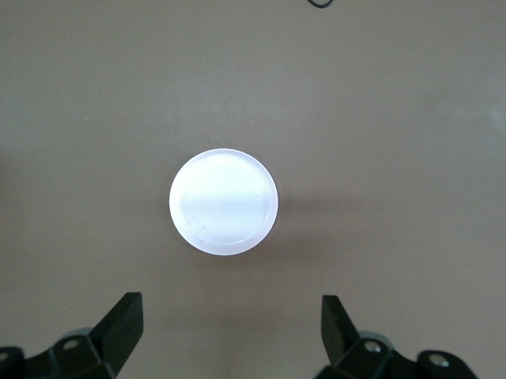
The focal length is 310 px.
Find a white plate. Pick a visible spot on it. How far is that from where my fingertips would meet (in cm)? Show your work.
Where the fingertips would meet: pixel (234, 302), depth ≈ 16.4 cm
White plate: pixel (224, 193), depth ≈ 53.3 cm
Forward = object depth − fingertip depth = 53.3 − 16.4 = 36.9 cm
Right of the fingertips ≈ -4.3 cm
Down from the fingertips ≈ -5.4 cm
Distance = √(forward² + right² + down²) = √(36.9² + (-4.3)² + (-5.4)²) = 37.5 cm
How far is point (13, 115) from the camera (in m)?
0.51
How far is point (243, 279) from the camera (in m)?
0.56
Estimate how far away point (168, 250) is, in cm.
54.5
